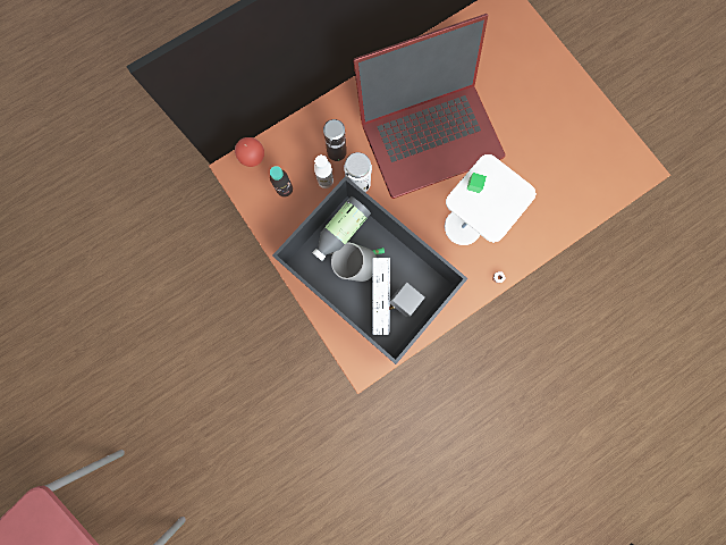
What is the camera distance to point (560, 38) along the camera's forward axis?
6.753 ft

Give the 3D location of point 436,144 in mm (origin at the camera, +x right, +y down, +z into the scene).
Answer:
(199, -347, 1128)

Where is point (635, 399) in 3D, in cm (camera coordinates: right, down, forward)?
(118.4, 54.9, 180.0)

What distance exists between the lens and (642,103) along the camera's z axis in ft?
6.591

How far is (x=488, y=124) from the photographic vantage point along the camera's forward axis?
1.138 m

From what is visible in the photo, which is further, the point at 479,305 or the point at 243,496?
the point at 243,496

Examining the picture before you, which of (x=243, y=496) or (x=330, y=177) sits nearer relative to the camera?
(x=330, y=177)

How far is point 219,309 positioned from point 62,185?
0.946m

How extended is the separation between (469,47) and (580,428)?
1587 millimetres

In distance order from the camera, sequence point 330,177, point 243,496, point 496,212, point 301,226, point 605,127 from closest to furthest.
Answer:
point 496,212, point 301,226, point 330,177, point 605,127, point 243,496

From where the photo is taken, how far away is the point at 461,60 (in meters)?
1.058

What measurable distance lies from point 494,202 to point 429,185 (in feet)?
0.939

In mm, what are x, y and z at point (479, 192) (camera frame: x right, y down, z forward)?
(242, -166, 861)

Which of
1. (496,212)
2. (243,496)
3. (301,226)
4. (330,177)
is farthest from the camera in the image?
(243,496)

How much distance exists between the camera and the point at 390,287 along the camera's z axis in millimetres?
1077

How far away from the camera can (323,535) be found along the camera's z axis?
1.708 meters

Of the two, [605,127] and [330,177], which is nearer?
[330,177]

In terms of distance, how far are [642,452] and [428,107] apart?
1.704 m

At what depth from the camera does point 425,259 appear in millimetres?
1061

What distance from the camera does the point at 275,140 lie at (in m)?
1.139

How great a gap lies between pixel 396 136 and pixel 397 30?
1.461 ft

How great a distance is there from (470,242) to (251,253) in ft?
3.665

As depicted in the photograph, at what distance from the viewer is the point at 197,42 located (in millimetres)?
914
